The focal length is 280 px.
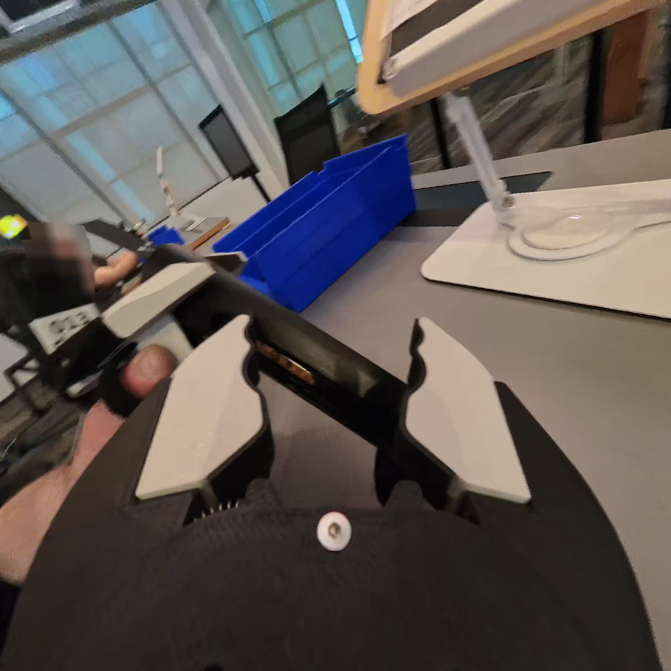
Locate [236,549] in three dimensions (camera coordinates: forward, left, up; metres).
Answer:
(0.047, 0.016, -0.036)

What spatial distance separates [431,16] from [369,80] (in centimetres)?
7.0

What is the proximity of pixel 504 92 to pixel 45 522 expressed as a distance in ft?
16.647

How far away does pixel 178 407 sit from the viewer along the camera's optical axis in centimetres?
7.8

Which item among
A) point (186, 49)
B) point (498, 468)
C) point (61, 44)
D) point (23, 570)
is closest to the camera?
point (498, 468)

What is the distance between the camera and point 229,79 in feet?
13.465

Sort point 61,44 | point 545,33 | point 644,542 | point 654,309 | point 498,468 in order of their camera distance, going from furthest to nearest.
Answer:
point 61,44, point 654,309, point 545,33, point 644,542, point 498,468

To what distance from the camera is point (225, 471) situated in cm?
6.3

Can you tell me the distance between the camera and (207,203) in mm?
4538

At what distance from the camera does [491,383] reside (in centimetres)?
8.8

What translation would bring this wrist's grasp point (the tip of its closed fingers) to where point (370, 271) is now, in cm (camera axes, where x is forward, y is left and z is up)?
(23.6, -4.8, 7.7)

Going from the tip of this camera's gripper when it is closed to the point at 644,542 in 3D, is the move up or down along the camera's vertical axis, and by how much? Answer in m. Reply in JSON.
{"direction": "down", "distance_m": 0.095}

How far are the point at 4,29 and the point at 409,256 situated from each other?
15.729 ft

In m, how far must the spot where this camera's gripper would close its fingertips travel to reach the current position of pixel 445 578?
0.112

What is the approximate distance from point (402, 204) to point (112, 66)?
17.756 feet

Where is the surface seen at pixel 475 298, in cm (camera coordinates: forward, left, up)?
(25.9, -12.8, 3.4)

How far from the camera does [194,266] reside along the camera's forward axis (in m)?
0.130

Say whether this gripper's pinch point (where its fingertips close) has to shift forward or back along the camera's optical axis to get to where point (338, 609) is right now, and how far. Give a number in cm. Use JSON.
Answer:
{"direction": "back", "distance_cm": 10.3}

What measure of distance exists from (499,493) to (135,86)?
5710 millimetres

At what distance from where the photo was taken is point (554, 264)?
0.238m

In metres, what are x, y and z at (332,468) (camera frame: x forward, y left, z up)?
(0.204, 0.002, -0.096)

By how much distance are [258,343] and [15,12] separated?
15.707ft

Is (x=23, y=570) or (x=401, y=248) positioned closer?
(x=23, y=570)

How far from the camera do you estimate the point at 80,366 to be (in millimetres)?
143

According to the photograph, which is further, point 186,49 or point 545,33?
point 186,49

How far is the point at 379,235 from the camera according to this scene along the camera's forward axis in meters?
0.426

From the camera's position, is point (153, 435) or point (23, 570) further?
point (23, 570)
